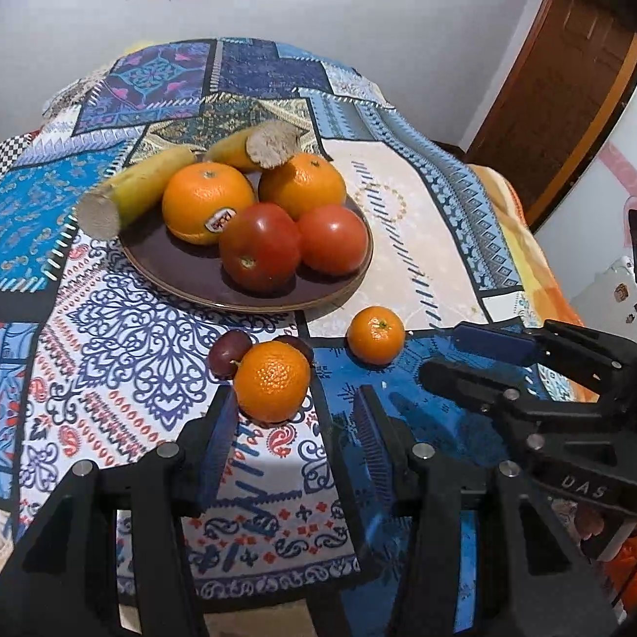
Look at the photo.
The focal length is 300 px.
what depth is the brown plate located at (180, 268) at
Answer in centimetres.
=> 17.5 cm.
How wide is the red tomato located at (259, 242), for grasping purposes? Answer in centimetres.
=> 4.7 cm.
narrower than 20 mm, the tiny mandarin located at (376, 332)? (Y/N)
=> N.
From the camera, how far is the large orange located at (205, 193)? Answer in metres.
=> 0.165 m.
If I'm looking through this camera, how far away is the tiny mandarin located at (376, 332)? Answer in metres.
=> 0.165 m.
